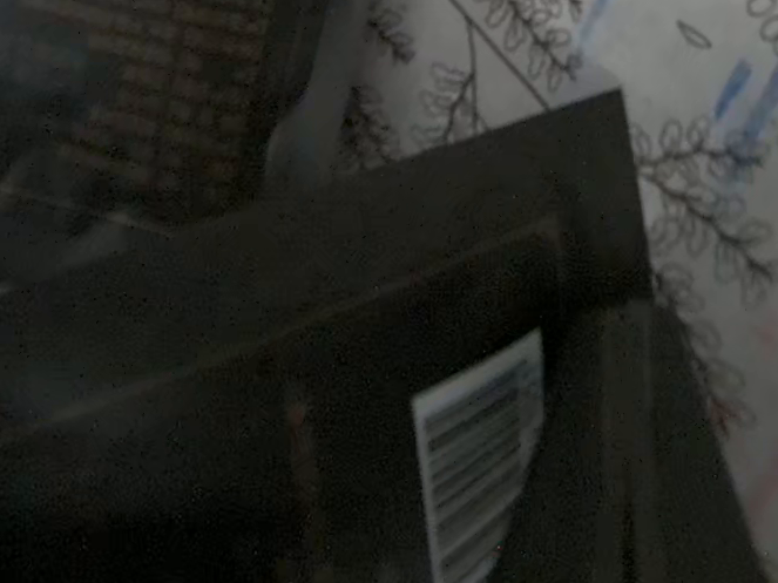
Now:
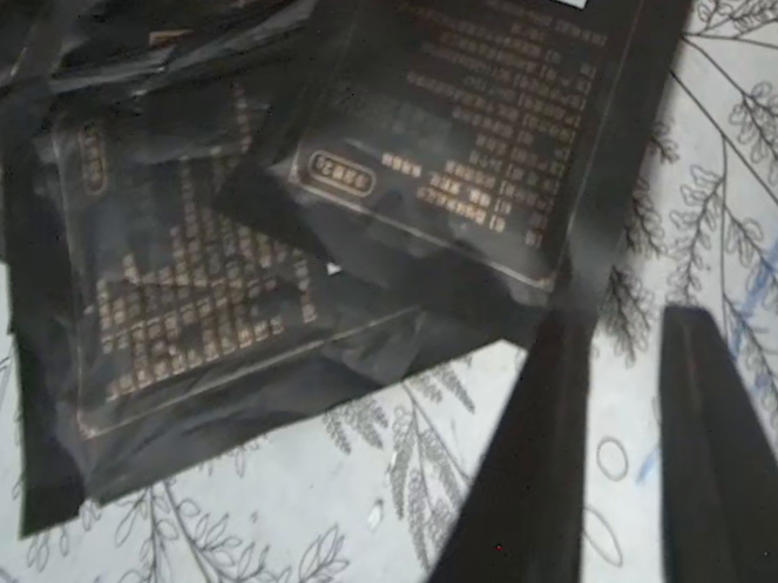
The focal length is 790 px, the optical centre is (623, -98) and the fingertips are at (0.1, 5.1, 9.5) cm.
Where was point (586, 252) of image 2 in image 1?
[301, 199]
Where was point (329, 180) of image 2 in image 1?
out of view
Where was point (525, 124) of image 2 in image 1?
[188, 43]
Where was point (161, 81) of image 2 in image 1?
out of view
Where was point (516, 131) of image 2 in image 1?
[177, 55]
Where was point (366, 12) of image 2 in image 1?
out of view
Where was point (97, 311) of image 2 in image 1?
out of view
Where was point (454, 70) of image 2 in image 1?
out of view
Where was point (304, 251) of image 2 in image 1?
out of view
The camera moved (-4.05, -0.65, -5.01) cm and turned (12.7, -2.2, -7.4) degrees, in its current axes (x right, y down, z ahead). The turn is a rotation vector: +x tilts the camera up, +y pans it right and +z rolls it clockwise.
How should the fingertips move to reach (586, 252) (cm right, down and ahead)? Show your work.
Match in image 1: (301, 199)
Lens distortion: small
With the camera's turn undone = (301, 199) rotated by (-12.7, 2.2, 7.4) degrees = (252, 364)
Disparity in x = 252 - 586 = -334 px
Pixels from centre = 252 - 623 = -371 px
Depth = (focal length * move right - pixels from centre * move ahead) / disparity = (790 * (-4.05) - (-371) * (-5.01)) / (-334) = (-3199.5 - 1858.71) / (-334) = -5058.21 / (-334) = 15.1 cm
Right of the camera ~ -0.7 cm
Down from the camera ~ 6.2 cm
From the fingertips = (right, down, depth) - fingertips = (-0.7, 6.2, 15.1) - (0.1, 5.1, 9.5) = (-0.8, 1.1, 5.6) cm
Between the fingers? no
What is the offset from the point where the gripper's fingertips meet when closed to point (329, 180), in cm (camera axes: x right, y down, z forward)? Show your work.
Match in image 1: out of view, so can't triangulate
Estimated depth ~ 16.0 cm
Right of the camera ~ -6.0 cm
Down from the camera ~ 5.2 cm
From the fingertips = (right, down, depth) - fingertips = (-6.0, 5.2, 16.0) - (0.1, 5.1, 9.5) = (-6.1, 0.1, 6.5) cm
Between the fingers? no
